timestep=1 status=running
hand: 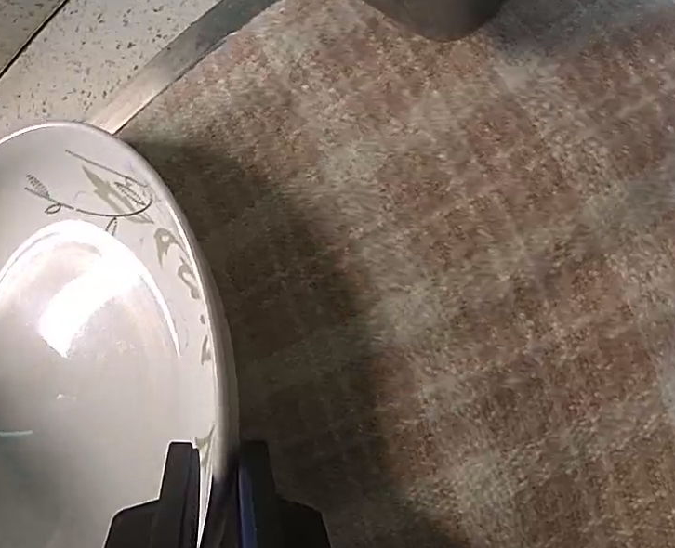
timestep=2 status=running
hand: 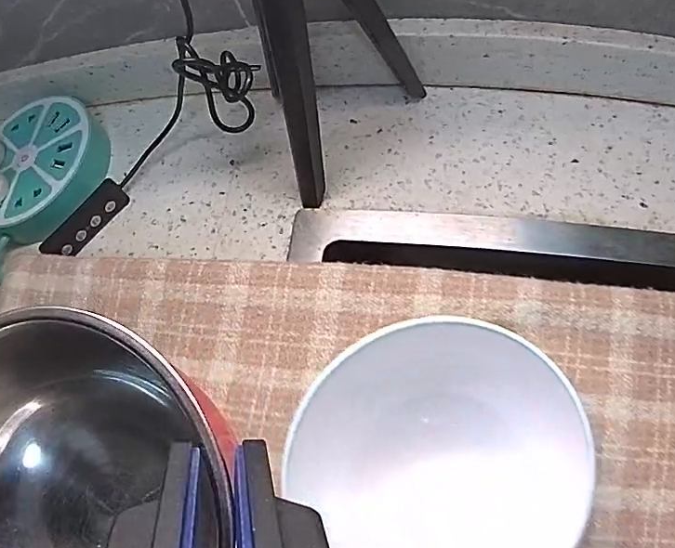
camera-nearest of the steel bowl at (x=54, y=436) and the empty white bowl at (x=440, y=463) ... The steel bowl.
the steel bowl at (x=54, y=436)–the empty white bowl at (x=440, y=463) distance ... 142 mm.
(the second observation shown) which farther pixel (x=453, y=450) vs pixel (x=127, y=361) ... Pixel (x=453, y=450).
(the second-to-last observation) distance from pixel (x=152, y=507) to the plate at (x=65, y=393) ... 88 mm.
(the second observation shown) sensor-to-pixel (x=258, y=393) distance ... 267 mm.
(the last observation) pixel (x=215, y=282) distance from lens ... 294 mm.
